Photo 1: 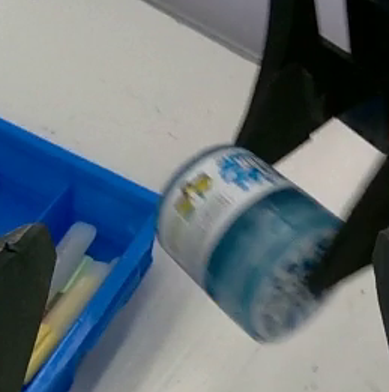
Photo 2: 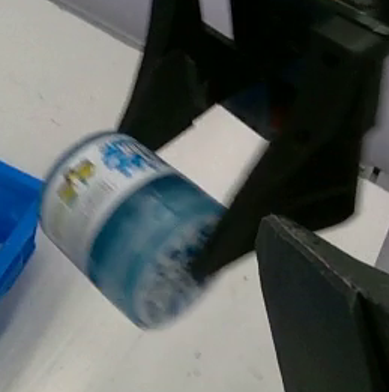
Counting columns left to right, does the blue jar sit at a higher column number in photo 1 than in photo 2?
Yes.

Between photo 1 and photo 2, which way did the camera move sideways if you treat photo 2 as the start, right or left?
Left.

